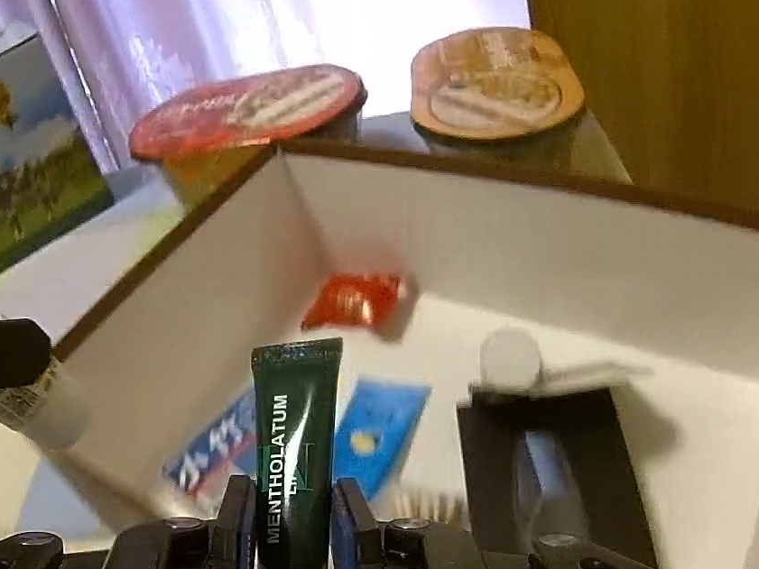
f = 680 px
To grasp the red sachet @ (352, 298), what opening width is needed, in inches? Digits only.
1.5
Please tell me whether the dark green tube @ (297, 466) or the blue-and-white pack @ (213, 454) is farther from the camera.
blue-and-white pack
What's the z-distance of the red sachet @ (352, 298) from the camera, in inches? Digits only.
17.3
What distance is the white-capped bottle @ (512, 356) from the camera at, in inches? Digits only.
13.5
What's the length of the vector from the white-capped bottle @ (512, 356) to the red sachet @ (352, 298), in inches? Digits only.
5.0
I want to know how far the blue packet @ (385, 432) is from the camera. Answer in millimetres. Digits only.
375
